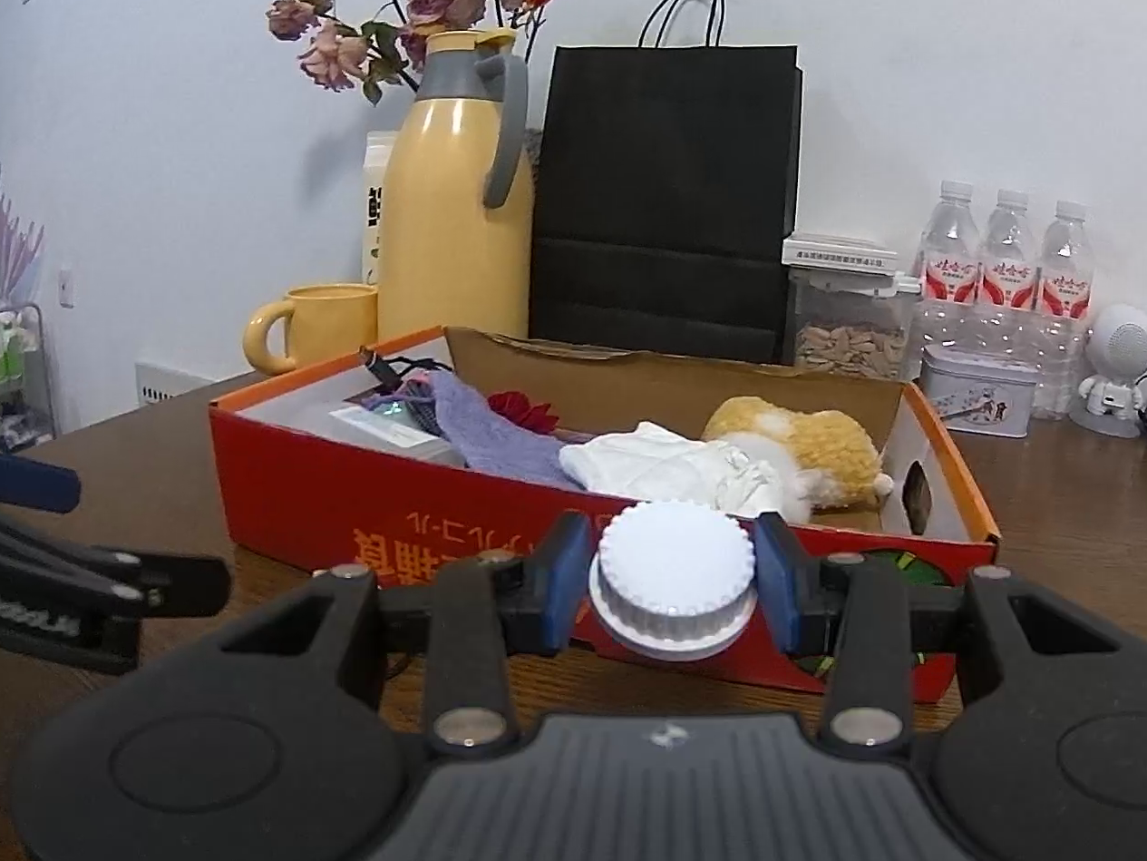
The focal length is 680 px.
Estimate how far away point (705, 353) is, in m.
0.630
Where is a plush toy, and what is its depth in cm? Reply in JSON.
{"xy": [818, 441], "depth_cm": 35.8}
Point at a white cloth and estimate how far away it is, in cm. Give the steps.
Location: (647, 461)
Endpoints: (562, 448), (795, 484)
Apparent span = sqrt((795 - 562)^2 + (484 - 448)^2) = 236 px
Physical span ≈ 10.9 cm
Depth = focal length * physical span / apparent span = 680 * 10.9 / 236 = 31.4 cm
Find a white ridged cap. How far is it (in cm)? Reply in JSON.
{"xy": [672, 572], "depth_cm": 13.5}
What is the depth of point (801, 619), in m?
0.096
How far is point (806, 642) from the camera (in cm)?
9.6
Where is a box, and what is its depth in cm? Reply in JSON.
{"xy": [305, 498], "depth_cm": 24.7}
